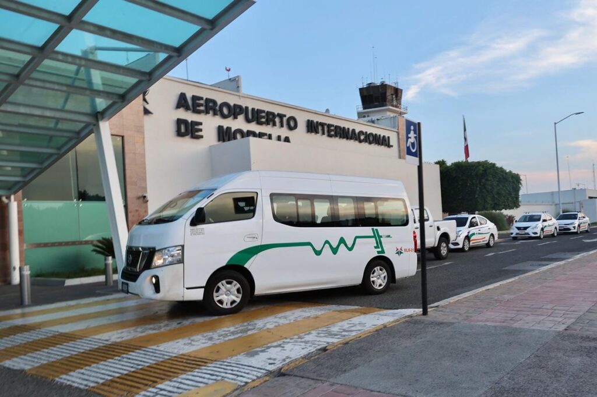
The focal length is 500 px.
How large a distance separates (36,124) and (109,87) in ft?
7.87

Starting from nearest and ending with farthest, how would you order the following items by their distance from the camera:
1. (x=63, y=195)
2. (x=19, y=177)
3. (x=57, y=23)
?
(x=57, y=23), (x=19, y=177), (x=63, y=195)

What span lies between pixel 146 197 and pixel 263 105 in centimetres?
818

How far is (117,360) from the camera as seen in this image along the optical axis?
5938 mm

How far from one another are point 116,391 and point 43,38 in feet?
21.3

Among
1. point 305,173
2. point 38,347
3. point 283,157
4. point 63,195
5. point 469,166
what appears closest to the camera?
point 38,347

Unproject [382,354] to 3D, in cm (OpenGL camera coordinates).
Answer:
(92, -171, -549)

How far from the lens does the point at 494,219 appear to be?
40.9 m

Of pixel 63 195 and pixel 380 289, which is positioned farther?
pixel 63 195

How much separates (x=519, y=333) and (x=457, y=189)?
4716 cm

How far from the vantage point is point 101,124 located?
1212 cm

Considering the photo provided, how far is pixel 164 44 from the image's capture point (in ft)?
31.9

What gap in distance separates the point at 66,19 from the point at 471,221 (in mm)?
17642

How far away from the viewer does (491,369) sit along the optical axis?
480cm

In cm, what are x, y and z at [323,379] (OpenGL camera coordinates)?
(24, -175, -486)

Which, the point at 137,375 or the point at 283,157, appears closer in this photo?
the point at 137,375

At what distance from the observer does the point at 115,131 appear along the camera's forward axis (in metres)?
18.9

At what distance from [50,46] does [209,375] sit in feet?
21.7

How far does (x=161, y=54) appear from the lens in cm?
1007

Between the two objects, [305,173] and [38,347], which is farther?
[305,173]

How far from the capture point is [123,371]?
5516 mm

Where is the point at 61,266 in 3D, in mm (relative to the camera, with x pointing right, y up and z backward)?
(-8144, -2334, -17297)

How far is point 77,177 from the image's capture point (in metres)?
18.2
